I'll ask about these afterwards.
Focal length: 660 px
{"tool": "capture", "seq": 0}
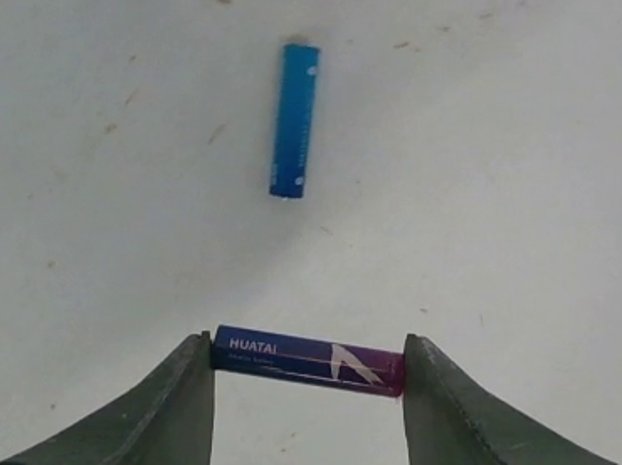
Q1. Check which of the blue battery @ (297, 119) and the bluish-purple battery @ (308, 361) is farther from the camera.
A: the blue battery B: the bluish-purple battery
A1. A

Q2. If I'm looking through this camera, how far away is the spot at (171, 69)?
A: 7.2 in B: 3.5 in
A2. A

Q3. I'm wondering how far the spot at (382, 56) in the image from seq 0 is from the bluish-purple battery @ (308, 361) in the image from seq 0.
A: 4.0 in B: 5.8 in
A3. A

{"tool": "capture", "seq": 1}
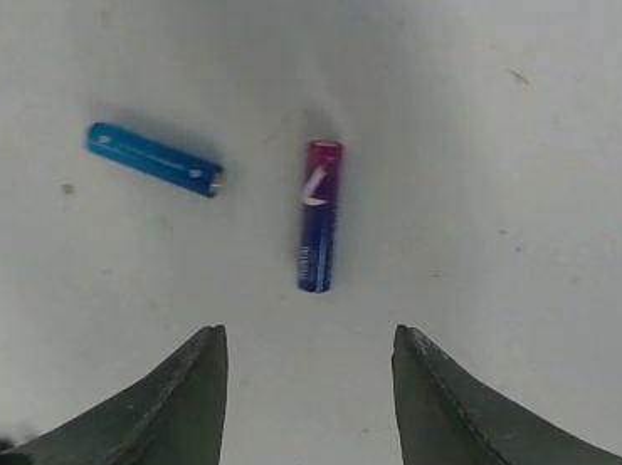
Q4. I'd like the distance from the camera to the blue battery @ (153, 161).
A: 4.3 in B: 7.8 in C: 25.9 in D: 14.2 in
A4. B

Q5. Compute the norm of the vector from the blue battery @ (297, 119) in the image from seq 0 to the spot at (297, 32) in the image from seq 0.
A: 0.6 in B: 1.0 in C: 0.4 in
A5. B

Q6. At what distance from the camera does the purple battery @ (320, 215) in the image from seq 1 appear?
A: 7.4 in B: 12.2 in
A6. A

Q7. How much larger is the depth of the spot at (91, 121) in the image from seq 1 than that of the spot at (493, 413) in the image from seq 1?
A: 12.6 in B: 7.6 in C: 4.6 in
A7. C

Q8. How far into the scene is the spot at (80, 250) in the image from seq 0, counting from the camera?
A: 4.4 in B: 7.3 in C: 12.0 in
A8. B

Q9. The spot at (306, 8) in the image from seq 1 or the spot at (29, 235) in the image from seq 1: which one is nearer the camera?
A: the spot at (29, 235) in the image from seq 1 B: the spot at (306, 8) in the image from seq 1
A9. B

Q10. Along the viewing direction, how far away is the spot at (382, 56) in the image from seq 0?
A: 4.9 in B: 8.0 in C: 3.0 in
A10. B

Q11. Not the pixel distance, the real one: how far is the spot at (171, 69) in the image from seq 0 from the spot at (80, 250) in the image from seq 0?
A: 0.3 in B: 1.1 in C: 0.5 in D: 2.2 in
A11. D

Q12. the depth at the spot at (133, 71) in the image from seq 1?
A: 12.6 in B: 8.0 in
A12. B

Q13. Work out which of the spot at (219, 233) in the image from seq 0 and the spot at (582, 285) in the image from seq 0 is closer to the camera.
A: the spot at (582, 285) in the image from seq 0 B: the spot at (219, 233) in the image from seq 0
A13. B

